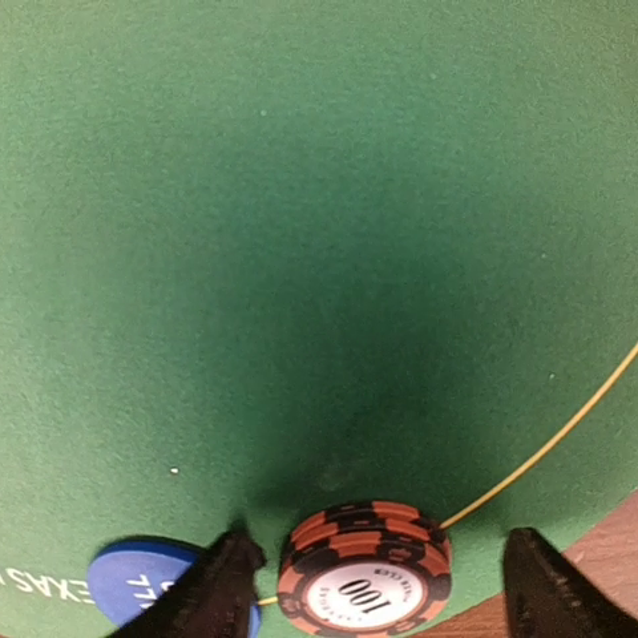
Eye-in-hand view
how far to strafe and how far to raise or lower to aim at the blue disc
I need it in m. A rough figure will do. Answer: left: 0.06; down: 0.01
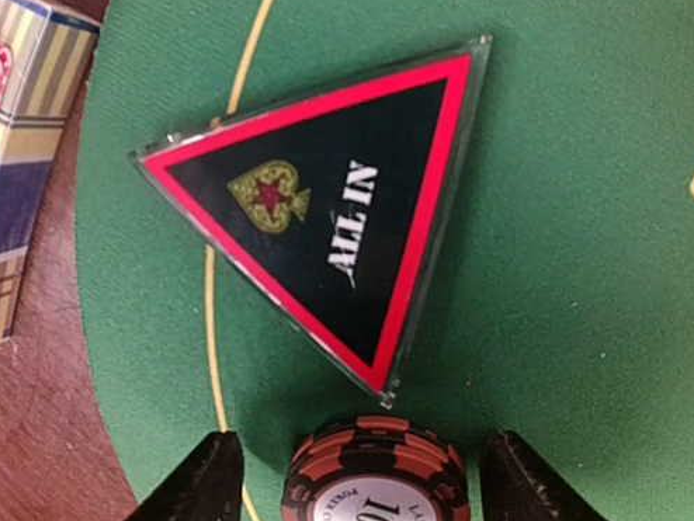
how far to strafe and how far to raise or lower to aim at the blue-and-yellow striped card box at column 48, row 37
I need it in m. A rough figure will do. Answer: left: 0.06; up: 0.09
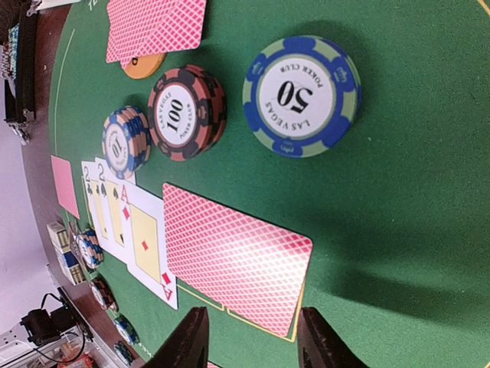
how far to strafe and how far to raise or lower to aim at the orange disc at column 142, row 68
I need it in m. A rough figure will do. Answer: left: 0.06; up: 0.09
